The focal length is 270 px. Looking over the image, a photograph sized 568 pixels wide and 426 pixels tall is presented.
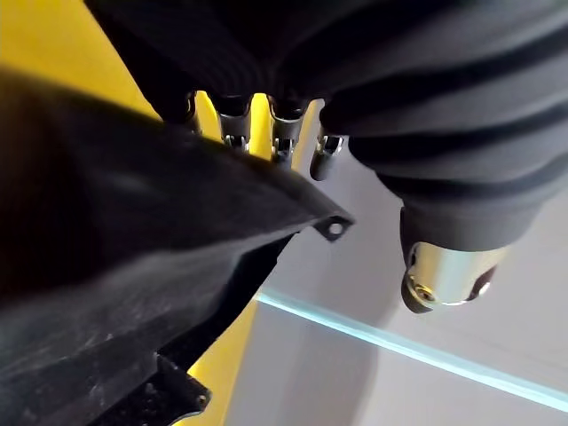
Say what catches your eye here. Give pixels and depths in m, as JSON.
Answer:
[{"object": "grey wall", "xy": [355, 356], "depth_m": 0.630}, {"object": "black housing", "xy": [116, 231], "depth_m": 0.083}]

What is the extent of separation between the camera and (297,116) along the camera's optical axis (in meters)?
0.124

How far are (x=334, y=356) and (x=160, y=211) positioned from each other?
25.52 inches

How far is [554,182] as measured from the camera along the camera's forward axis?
68 mm

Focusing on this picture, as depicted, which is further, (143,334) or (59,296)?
(143,334)

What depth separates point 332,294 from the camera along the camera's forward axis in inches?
25.32

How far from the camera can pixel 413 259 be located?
0.431ft

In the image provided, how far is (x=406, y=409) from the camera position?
0.618 metres

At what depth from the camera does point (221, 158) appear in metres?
0.113

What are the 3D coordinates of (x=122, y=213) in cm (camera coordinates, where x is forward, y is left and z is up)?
(8.4, 5.3, 0.2)

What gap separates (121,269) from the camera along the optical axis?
0.083 metres

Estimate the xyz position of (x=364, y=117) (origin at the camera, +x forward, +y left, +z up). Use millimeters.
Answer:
(66, -18, 25)

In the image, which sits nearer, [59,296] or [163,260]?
[59,296]

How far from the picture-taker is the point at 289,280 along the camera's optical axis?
0.659m

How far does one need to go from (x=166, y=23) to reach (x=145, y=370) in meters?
0.121

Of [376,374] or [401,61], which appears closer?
[401,61]

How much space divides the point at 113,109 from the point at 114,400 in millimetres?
108

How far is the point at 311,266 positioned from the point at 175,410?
1.800 ft
